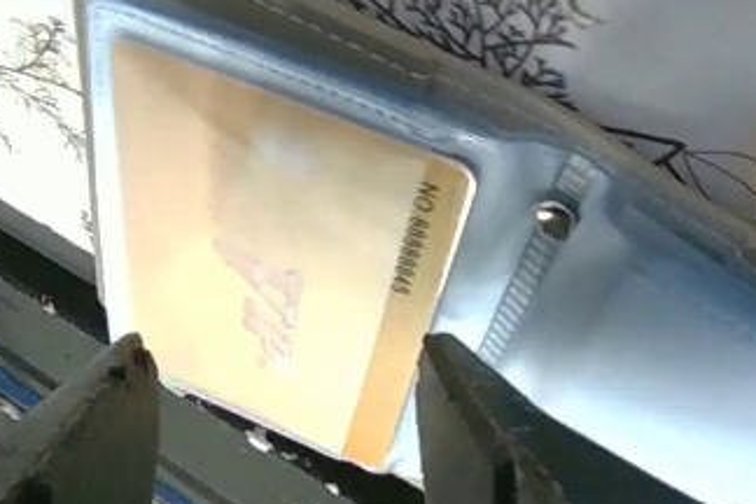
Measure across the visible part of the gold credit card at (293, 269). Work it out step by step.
Real size ~ 5.3 cm
Endpoints: (119, 205), (430, 320)
Size in pixels = sqrt((430 - 119)**2 + (320 - 205)**2) = 332 px
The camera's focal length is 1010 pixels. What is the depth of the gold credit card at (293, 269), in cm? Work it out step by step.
Distance = focal length * real size / size in pixels = 1010 * 5.3 / 332 = 16.1 cm
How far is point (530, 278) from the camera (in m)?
0.144
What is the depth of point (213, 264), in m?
0.166
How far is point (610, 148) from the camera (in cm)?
12.4
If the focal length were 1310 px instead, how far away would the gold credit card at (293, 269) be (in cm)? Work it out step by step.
Distance = focal length * real size / size in pixels = 1310 * 5.3 / 332 = 20.9 cm
